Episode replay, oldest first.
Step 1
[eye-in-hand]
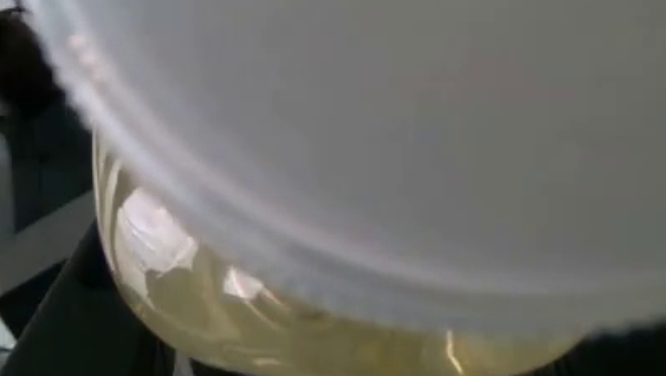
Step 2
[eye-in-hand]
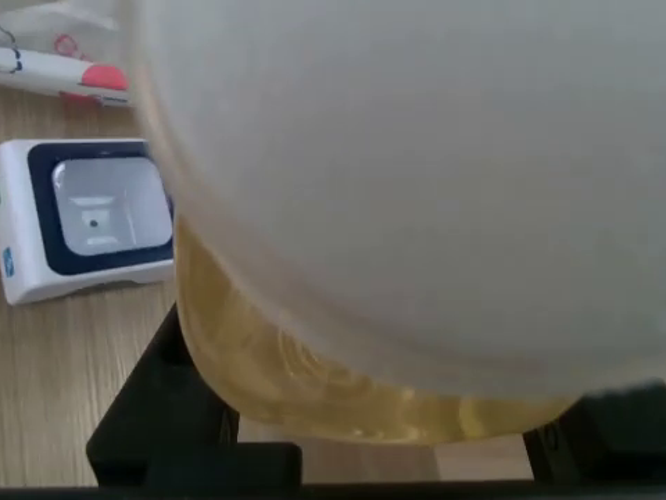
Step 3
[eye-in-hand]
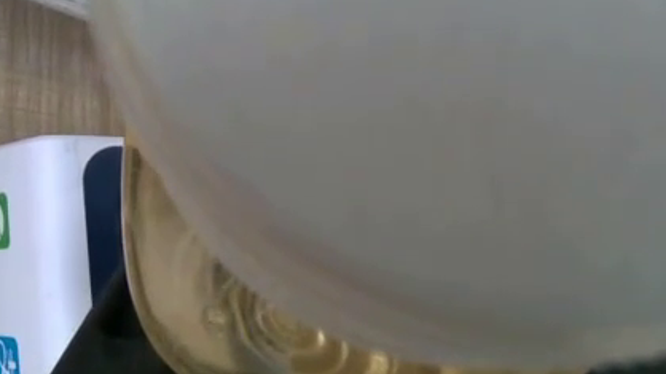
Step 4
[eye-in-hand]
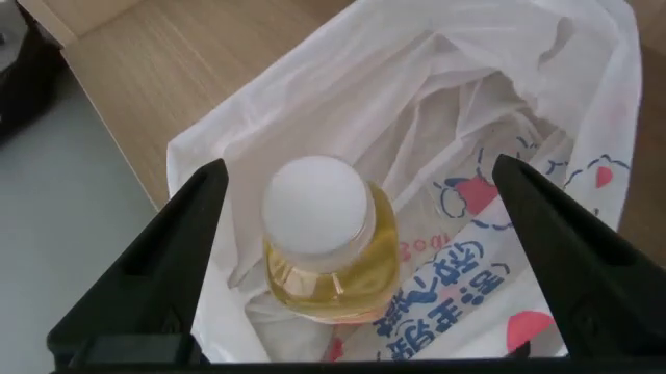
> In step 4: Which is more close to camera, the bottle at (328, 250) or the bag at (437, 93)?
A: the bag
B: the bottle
B
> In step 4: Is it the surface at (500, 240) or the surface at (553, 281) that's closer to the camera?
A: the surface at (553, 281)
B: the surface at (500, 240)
A
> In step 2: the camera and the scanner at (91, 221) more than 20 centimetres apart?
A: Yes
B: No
A
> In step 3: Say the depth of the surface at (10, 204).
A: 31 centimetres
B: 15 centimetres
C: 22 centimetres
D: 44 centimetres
B
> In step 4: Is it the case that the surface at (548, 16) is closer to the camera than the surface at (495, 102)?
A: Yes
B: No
A
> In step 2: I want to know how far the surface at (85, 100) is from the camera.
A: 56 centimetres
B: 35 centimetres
B
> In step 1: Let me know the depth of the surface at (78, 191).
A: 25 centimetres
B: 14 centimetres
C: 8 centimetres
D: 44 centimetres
D
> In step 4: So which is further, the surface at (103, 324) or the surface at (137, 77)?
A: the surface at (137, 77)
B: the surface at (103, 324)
A
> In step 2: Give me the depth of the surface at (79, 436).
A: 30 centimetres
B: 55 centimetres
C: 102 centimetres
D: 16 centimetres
A
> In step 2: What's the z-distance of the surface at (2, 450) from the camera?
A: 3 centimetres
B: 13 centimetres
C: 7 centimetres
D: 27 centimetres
D
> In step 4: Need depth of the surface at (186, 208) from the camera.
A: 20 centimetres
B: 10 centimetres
B
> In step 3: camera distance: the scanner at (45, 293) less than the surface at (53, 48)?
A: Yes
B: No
A
